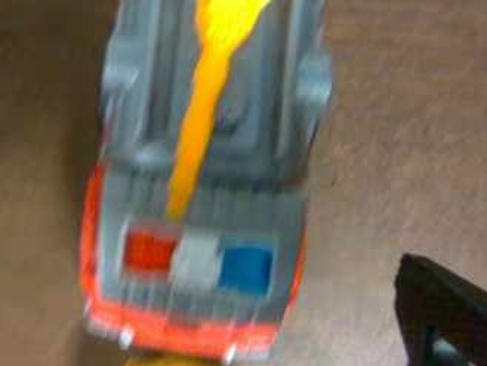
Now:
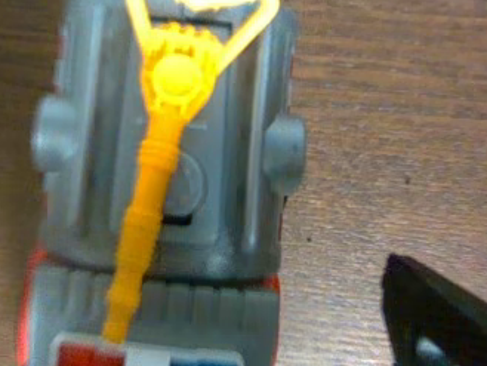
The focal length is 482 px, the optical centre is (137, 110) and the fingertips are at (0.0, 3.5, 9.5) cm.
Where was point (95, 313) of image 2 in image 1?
[155, 207]
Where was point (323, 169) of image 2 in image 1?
[348, 121]
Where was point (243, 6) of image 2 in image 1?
out of view
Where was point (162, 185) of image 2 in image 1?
[213, 100]
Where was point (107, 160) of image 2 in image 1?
[165, 85]
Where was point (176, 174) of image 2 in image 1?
[224, 94]
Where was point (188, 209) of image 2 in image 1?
[232, 124]
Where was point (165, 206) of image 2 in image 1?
[214, 120]
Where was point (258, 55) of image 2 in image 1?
out of view
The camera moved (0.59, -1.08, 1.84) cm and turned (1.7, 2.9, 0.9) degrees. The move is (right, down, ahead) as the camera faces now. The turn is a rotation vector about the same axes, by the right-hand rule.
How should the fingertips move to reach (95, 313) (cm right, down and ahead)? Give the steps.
Same point in image 1: (155, 207)
Lens distortion: small
Without the rotation = (155, 207) rotated by (-1.7, -2.9, -0.9) degrees = (132, 222)
Parallax in y = 222 - 313 = -91 px
Pixels from centre = 222 - 110 = 112 px
Depth = (focal length · move down - pixels from centre · move ahead) / parallax = (482 · (-1.08) - 112 · 1.84) / (-91) = (-520.56 - 206.08) / (-91) = -726.64 / (-91) = 8.0 cm
Right of the camera = (x - centre x) · depth / focal length = (95 - 137) · 8.0 / 482 = -0.7 cm
Down from the camera = (y - centre y) · depth / focal length = (313 - 110) · 8.0 / 482 = 3.4 cm
Offset = (right, down, depth) - fingertips = (-0.7, 3.4, 8.0) - (0.0, 3.5, 9.5) = (-0.7, -0.1, -1.5) cm
Between the fingers? yes
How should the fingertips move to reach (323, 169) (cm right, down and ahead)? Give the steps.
Same point in image 1: (348, 121)
Lens distortion: small
Without the rotation = (348, 121) rotated by (-1.7, -2.9, -0.9) degrees = (320, 132)
Parallax in y = 132 - 169 = -37 px
Pixels from centre = 132 - 110 = 22 px
Depth = (focal length · move down - pixels from centre · move ahead) / parallax = (482 · (-1.08) - 22 · 1.84) / (-37) = (-520.56 - 40.48) / (-37) = -561.04 / (-37) = 15.2 cm
Right of the camera = (x - centre x) · depth / focal length = (323 - 137) · 15.2 / 482 = 5.9 cm
Down from the camera = (y - centre y) · depth / focal length = (169 - 110) · 15.2 / 482 = 1.9 cm
Offset = (right, down, depth) - fingertips = (5.9, 1.9, 15.2) - (0.0, 3.5, 9.5) = (5.9, -1.6, 5.7) cm
Between the fingers? no
